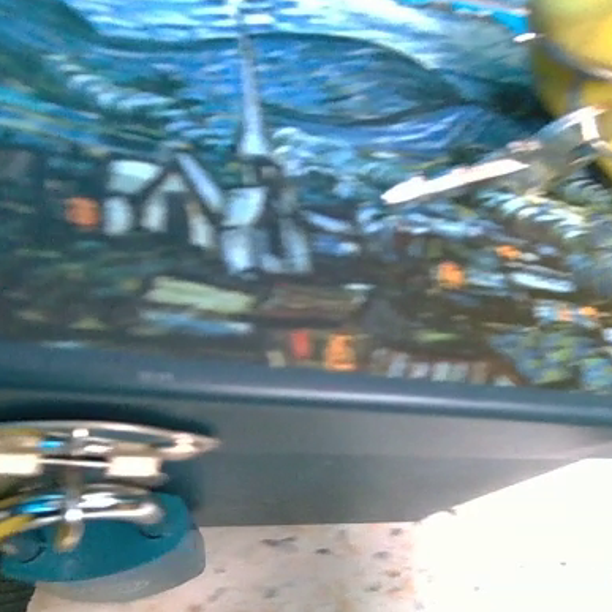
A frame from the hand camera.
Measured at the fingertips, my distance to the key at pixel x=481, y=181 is 6 centimeters.
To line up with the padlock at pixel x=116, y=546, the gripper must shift left.
